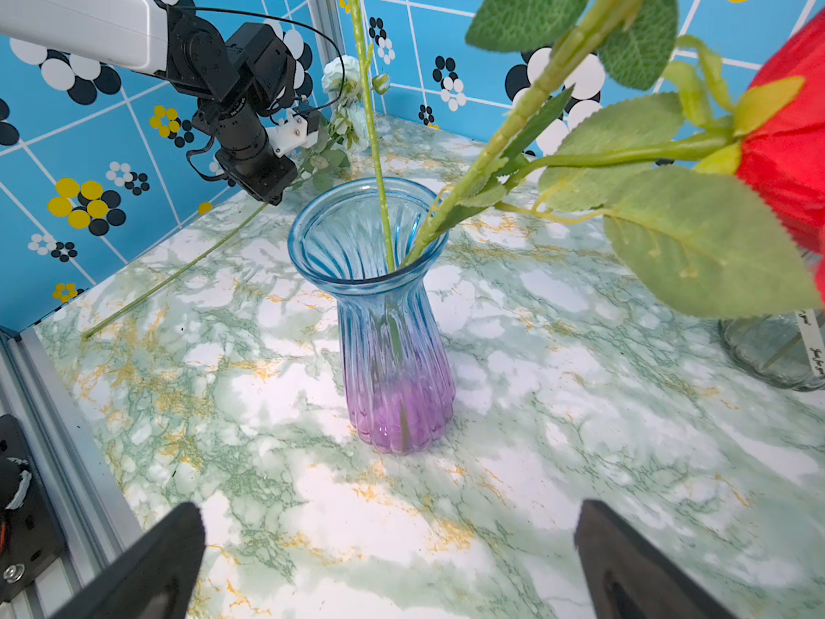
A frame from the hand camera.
Operator: Is moving up or moving down in the wrist cam view what aims the gripper at the silver screw at 11,573?
Robot: down
Operator: The distance from the gripper fingertips to the vase at 394,335 is what, in centimeters?
Robot: 17.5 centimeters
Operator: Does the silver screw at 11,573 lie left or right of the jaws?
Robot: left
Operator: Report the distance the silver screw at 11,573 lies ahead of the fingertips along the gripper's heading. Report lengths in centimeters.
Robot: 13.8 centimeters
